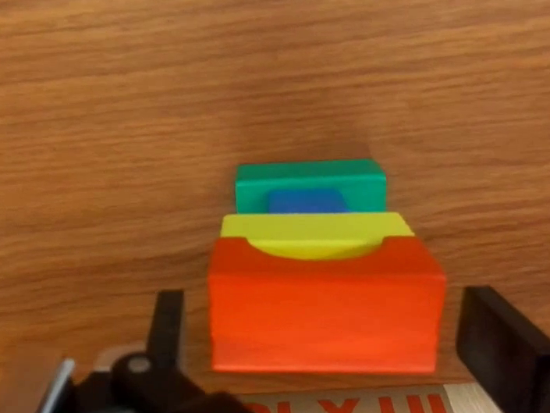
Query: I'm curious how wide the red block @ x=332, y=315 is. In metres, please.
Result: 0.031 m
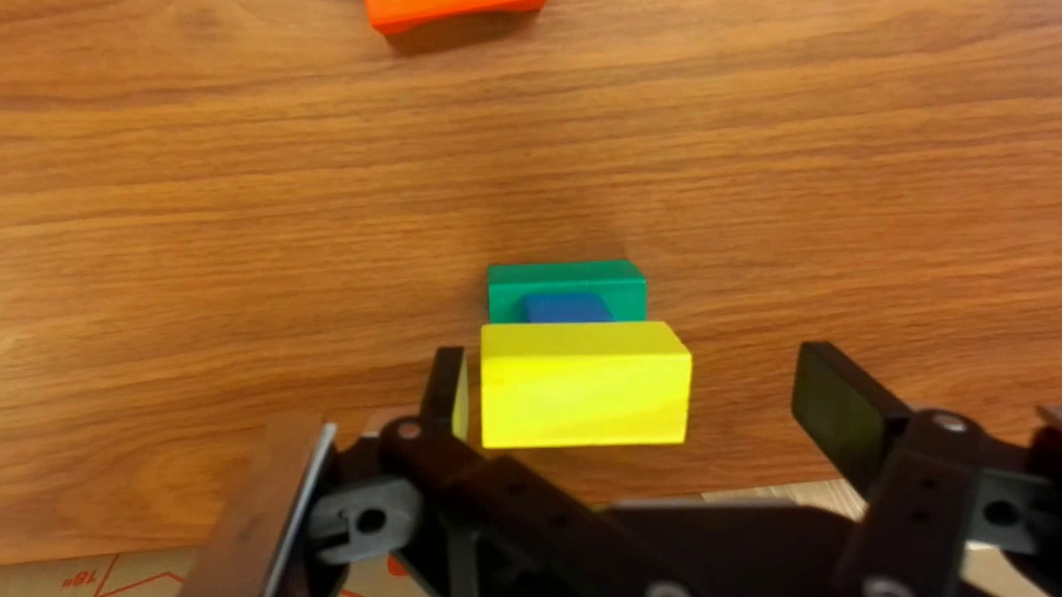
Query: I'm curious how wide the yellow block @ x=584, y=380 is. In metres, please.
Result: 0.037 m
